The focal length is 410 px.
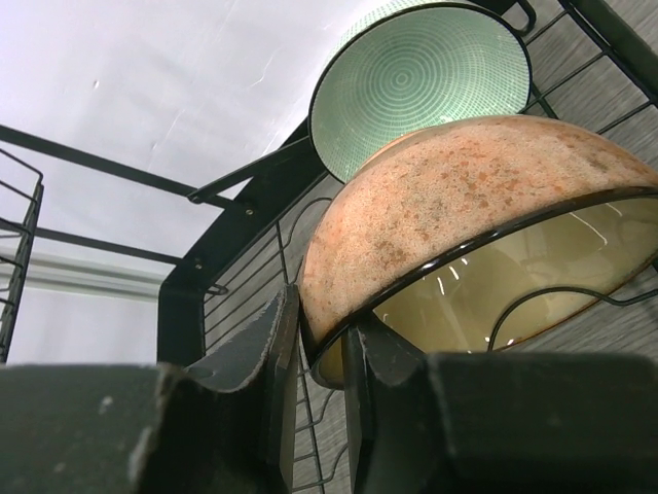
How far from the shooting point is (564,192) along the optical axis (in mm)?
94

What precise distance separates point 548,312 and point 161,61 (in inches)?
13.99

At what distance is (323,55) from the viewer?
0.388m

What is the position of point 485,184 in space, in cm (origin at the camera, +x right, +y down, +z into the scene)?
(3.9, -1.6, 10.0)

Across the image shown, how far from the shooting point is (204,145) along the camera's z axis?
16.70 inches

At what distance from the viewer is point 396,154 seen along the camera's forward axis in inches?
4.92

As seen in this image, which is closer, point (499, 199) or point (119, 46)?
point (499, 199)

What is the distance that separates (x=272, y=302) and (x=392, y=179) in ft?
0.173

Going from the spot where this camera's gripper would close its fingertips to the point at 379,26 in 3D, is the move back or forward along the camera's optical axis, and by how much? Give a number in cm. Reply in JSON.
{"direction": "forward", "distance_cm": 2.1}

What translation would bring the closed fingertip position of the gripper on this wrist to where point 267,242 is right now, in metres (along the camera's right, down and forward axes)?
(-0.053, -0.024, 0.216)

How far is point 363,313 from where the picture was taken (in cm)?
10.7

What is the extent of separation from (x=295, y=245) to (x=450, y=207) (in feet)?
0.828

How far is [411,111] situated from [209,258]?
0.244 meters

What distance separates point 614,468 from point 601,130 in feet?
0.697

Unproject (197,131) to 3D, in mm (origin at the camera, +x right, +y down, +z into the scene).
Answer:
(-135, -120, 410)

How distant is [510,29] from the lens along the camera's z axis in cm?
17.2

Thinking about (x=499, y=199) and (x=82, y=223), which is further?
(x=82, y=223)

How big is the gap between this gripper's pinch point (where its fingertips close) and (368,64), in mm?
119

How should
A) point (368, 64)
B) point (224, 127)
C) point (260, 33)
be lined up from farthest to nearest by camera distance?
point (224, 127)
point (260, 33)
point (368, 64)

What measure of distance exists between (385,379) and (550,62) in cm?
22.7

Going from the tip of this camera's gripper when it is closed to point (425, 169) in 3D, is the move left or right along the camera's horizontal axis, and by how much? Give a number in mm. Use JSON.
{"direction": "right", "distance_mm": 30}

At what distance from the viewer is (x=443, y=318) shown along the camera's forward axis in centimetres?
19.4

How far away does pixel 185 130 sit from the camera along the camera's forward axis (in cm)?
40.6

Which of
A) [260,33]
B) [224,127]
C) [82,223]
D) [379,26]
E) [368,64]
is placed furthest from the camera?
[82,223]

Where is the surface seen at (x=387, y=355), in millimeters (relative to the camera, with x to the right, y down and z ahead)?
(12, 22, 85)

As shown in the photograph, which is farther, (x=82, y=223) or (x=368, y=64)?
(x=82, y=223)

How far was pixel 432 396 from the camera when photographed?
0.137 ft
